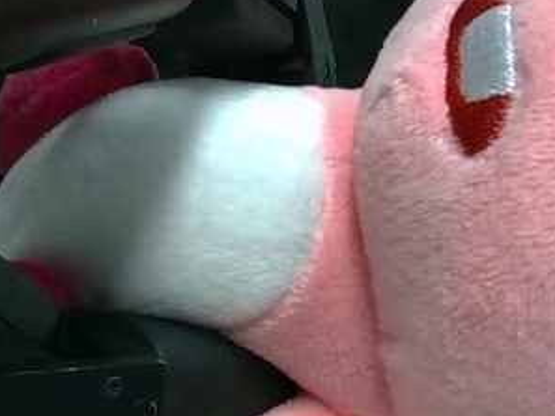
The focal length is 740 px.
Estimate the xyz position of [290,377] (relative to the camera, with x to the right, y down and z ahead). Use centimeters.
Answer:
(0.2, 2.5, 10.9)

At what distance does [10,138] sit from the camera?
121 millimetres

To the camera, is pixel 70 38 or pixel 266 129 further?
pixel 266 129

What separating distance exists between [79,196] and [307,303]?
0.121 feet

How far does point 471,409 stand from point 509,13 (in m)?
0.047

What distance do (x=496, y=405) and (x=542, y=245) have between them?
18 millimetres

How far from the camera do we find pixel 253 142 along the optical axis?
0.342ft

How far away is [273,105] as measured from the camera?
0.109 m

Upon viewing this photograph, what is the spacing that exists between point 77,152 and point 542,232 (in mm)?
66

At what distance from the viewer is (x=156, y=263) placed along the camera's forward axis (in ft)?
0.337

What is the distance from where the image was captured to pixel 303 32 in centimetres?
14.0

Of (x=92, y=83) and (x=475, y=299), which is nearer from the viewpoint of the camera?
(x=475, y=299)

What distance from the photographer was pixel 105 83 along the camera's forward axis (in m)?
0.124

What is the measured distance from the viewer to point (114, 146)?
108mm

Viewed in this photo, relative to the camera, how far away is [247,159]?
0.103 metres

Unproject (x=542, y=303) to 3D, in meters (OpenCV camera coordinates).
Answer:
(0.027, 0.010, 0.079)

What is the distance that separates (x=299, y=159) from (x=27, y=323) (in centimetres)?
4.2

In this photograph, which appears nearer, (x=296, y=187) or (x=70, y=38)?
(x=70, y=38)

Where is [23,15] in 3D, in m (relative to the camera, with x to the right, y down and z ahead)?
(-0.024, -0.018, 0.067)

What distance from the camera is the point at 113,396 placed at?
0.093 m

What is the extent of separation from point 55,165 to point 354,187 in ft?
0.149
